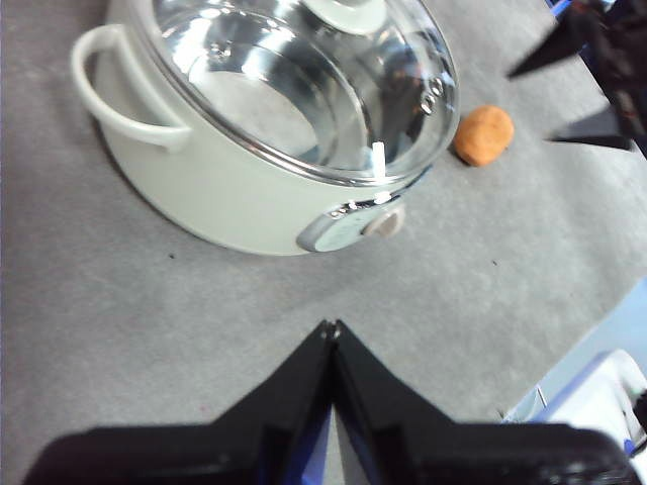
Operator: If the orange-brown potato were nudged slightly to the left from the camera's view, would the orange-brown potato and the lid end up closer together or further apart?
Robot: Closer together
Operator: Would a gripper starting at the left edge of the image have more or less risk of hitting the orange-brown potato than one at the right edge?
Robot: Less
